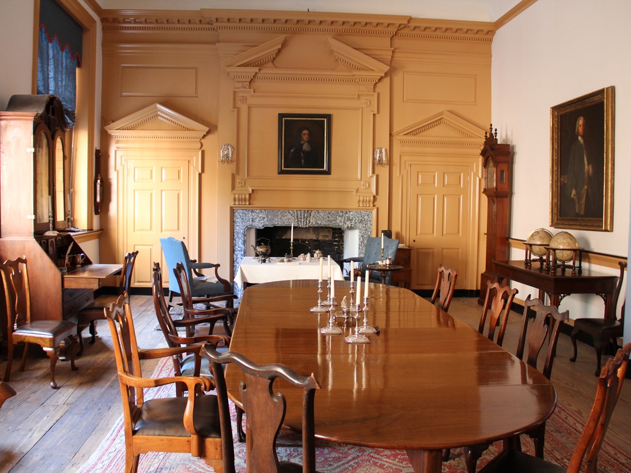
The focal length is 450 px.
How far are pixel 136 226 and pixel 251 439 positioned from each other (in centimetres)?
667

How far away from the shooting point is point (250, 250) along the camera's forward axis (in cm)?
773

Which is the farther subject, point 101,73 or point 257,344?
point 101,73

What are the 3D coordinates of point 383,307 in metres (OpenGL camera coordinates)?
(0.49, -0.51, -3.30)

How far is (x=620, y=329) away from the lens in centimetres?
428

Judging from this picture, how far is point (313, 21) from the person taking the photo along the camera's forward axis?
23.9 ft

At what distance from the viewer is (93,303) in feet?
17.0

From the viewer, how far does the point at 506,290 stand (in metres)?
2.92

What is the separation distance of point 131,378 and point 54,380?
2197 mm

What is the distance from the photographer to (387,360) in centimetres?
214

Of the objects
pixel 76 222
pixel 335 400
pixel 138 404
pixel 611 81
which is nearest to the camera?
pixel 335 400

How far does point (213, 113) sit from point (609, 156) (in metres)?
5.57

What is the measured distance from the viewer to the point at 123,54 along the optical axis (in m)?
7.37

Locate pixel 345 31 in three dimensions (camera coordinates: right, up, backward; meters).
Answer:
(0.49, 3.34, -7.41)

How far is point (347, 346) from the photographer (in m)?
2.33

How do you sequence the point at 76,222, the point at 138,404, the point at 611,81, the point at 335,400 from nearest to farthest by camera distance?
1. the point at 335,400
2. the point at 138,404
3. the point at 611,81
4. the point at 76,222

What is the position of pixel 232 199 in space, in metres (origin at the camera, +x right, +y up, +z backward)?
(-1.35, 0.60, -7.35)

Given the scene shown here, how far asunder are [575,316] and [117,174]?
694cm

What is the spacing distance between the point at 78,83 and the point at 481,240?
7.02m

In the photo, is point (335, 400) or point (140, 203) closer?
point (335, 400)

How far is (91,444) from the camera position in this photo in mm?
2846

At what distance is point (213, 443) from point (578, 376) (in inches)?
145

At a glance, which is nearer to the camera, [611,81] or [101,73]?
[611,81]
